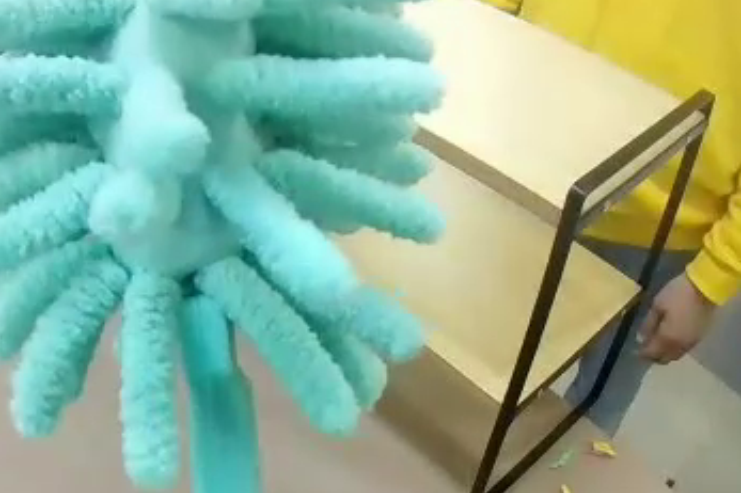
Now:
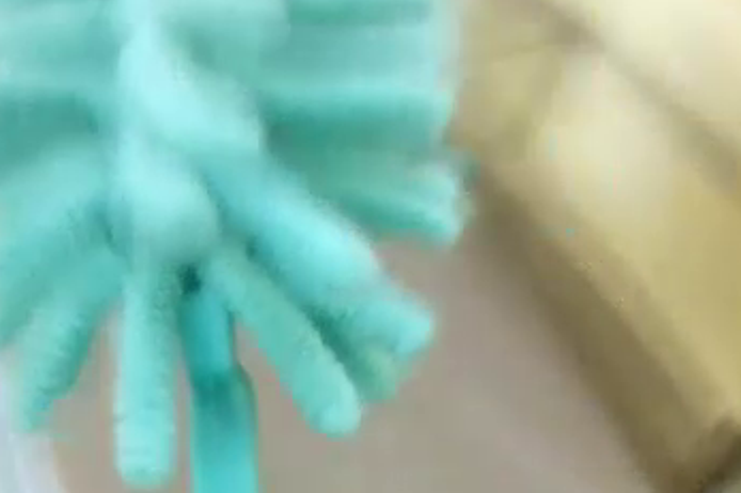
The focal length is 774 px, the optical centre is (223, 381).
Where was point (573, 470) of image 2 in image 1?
[381, 488]
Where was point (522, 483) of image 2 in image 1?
out of view
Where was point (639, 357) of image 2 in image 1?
[421, 377]
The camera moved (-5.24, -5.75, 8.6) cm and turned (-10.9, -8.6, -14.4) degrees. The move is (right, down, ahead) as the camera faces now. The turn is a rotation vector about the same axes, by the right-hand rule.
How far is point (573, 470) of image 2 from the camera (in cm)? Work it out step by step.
Same point in image 1: (381, 488)
Lens distortion: too large to triangulate
Depth by eye ~ 58.1 cm
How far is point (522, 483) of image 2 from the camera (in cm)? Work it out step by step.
Same point in image 1: out of view, so can't triangulate
Depth by eye ~ 58.1 cm
